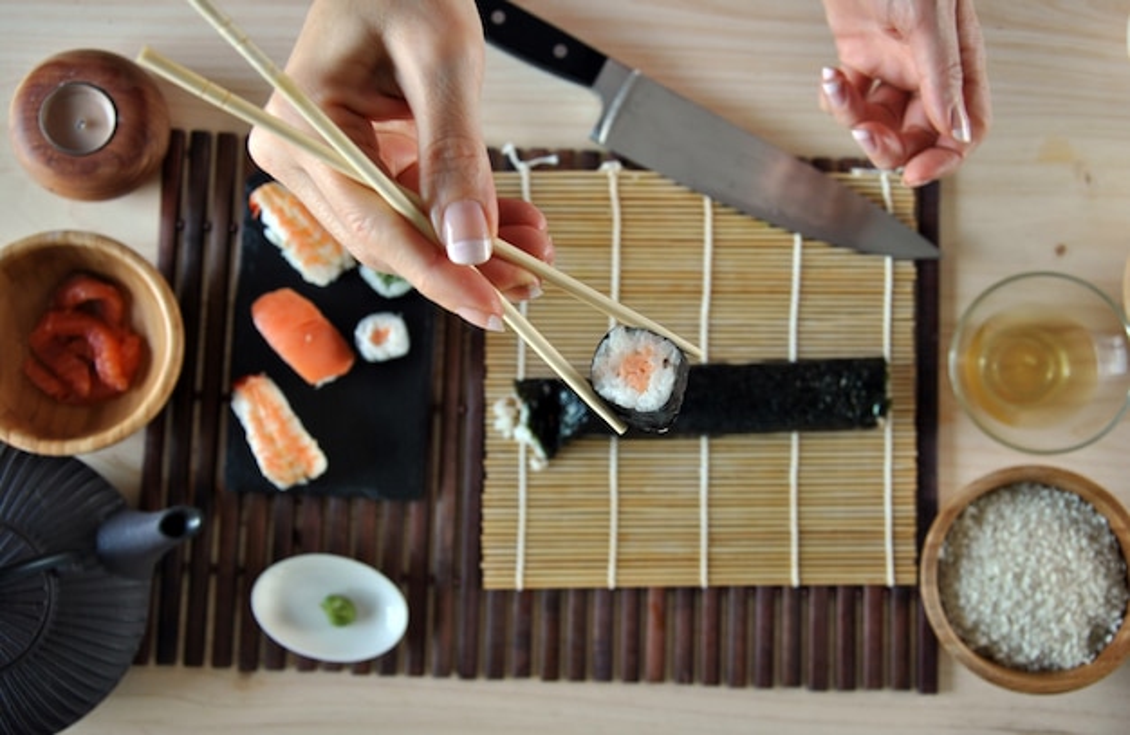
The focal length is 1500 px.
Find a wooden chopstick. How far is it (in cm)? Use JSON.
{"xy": [343, 167], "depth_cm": 56.3}
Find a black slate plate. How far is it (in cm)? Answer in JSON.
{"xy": [347, 405], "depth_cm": 77.4}
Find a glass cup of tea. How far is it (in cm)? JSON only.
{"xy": [1042, 362], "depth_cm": 78.0}
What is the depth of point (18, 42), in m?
0.79
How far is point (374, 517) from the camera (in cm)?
78.0
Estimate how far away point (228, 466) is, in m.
0.77
